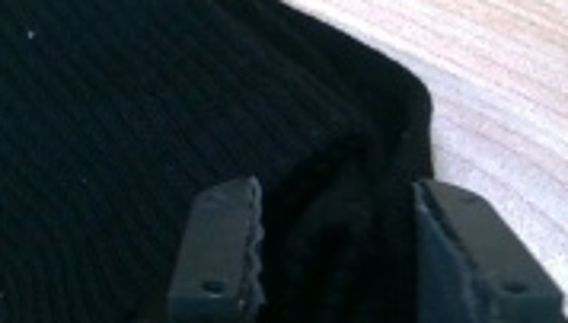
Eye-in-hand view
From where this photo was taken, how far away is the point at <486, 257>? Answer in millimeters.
Approximately 79 mm.
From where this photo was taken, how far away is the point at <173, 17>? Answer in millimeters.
Approximately 129 mm.
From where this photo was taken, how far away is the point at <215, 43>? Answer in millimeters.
Approximately 124 mm.
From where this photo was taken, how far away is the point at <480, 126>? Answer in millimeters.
Approximately 135 mm.
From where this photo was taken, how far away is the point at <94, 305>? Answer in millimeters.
Approximately 112 mm.
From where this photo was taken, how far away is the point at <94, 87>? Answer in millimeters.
Approximately 128 mm.
